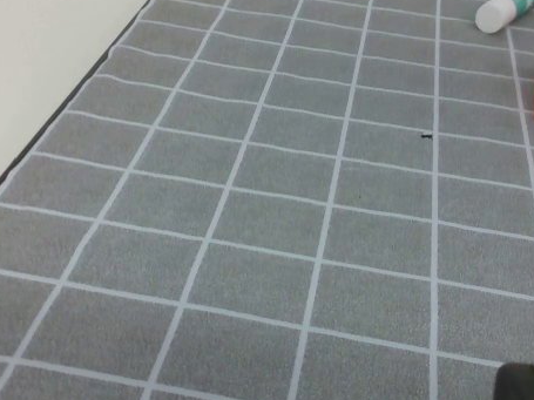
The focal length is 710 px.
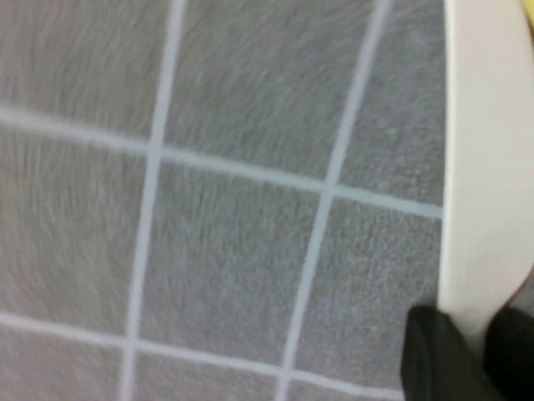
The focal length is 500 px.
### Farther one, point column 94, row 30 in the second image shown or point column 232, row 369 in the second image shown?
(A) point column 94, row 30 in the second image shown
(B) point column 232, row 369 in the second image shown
(B) point column 232, row 369 in the second image shown

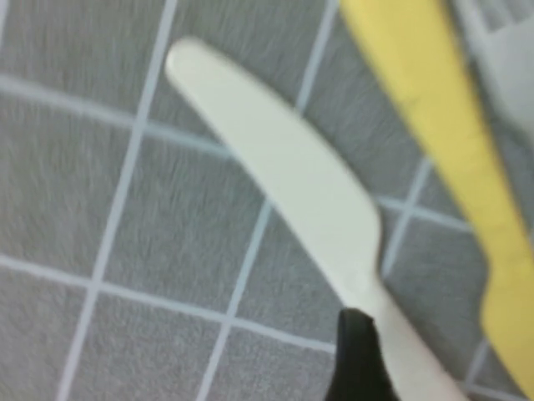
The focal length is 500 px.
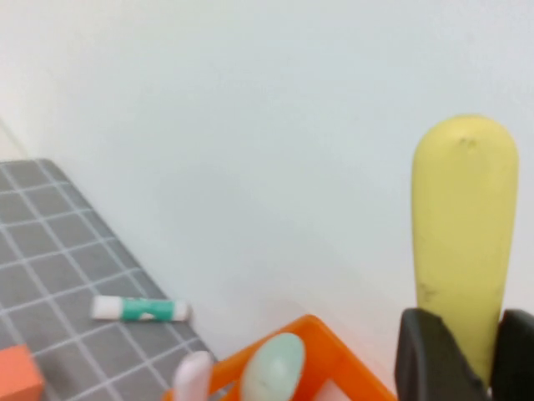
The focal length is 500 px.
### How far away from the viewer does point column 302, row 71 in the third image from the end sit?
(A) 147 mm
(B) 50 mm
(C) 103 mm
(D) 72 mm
(C) 103 mm

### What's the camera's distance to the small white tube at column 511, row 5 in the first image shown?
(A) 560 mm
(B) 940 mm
(A) 560 mm

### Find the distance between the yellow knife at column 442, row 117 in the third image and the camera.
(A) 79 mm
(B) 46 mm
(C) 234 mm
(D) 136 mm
(D) 136 mm

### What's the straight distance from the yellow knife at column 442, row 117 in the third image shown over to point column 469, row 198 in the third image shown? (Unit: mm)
25 mm

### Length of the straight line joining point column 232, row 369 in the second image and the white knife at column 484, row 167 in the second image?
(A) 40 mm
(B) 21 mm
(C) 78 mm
(C) 78 mm

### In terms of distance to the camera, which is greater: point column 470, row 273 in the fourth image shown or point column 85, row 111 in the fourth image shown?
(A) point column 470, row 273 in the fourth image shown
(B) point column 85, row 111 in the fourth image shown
(B) point column 85, row 111 in the fourth image shown

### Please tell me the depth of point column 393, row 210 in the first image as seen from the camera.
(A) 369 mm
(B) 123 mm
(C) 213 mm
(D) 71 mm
(A) 369 mm

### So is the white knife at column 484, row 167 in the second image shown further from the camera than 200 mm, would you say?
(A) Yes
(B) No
(B) No

